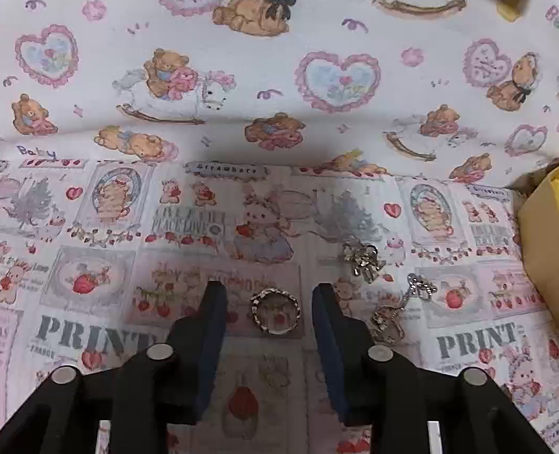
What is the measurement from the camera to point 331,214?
163 millimetres

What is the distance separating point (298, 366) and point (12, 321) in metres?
0.12

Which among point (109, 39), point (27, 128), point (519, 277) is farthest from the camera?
point (519, 277)

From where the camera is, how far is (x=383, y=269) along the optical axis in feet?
0.49

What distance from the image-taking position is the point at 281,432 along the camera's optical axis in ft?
0.34

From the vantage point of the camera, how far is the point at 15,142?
0.468ft

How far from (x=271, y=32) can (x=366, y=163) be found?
9.4 cm

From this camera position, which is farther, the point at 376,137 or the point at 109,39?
the point at 376,137

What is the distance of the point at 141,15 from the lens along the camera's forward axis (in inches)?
3.75

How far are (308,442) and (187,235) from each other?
4.01 inches

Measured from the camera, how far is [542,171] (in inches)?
7.01

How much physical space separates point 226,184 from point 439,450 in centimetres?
16.1

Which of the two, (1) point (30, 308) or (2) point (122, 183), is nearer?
(1) point (30, 308)

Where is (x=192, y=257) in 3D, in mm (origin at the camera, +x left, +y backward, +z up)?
(38, -137, -13)

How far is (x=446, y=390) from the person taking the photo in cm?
6.6

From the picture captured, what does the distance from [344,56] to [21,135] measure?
0.579 ft

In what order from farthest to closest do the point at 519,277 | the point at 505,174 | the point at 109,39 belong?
the point at 505,174 > the point at 519,277 > the point at 109,39

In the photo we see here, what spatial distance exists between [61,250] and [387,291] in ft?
0.51

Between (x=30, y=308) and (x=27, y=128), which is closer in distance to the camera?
(x=30, y=308)

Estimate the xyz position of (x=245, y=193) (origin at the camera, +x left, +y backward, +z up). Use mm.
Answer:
(17, -162, 17)

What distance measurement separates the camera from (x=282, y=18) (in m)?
0.10

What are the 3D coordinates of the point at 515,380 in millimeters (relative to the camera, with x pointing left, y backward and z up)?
(-120, -119, -80)

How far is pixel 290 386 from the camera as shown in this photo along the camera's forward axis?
113 mm
